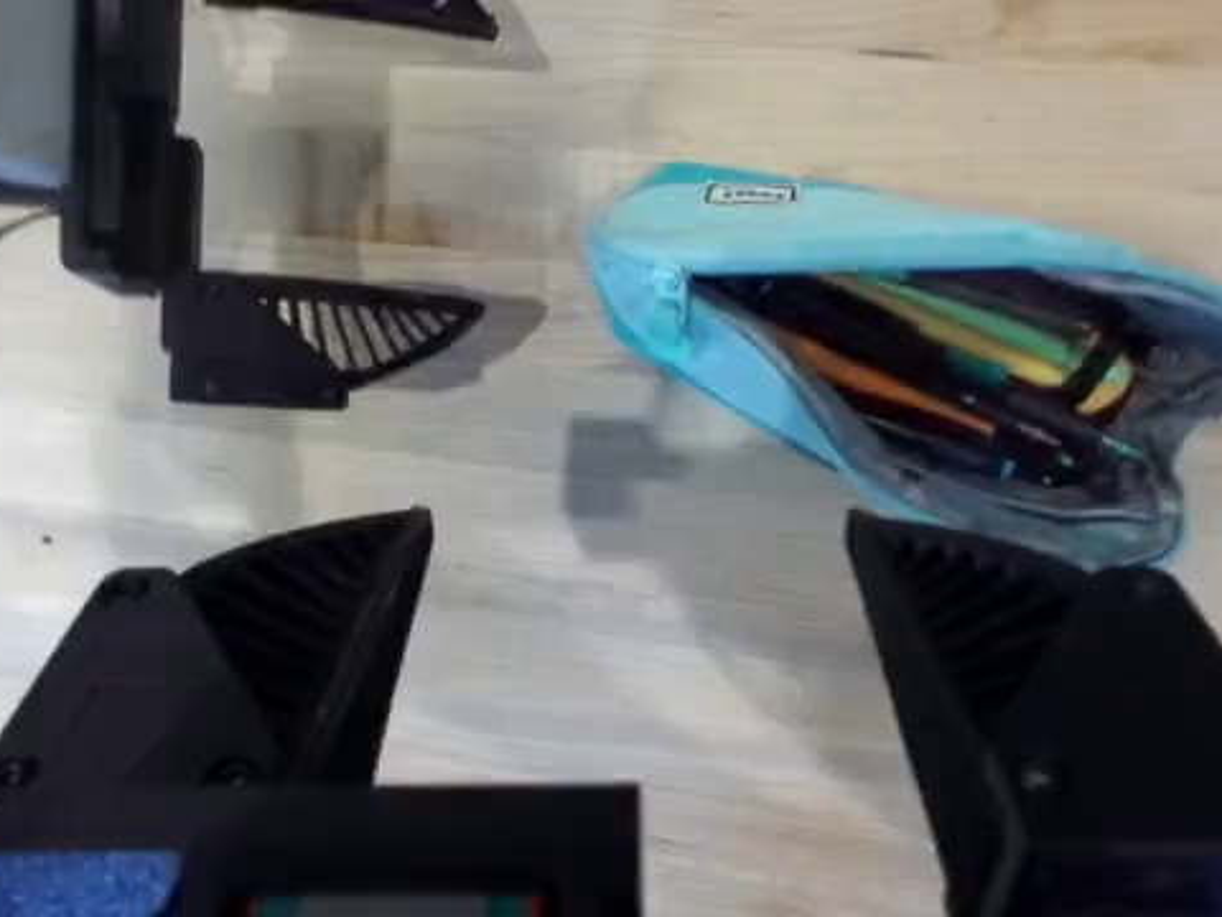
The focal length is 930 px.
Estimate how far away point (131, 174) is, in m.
0.274
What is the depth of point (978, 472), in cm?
33.8
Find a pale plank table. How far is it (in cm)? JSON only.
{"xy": [561, 612], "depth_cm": 40.9}
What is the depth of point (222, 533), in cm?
43.3
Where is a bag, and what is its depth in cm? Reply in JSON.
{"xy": [917, 357], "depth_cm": 34.0}
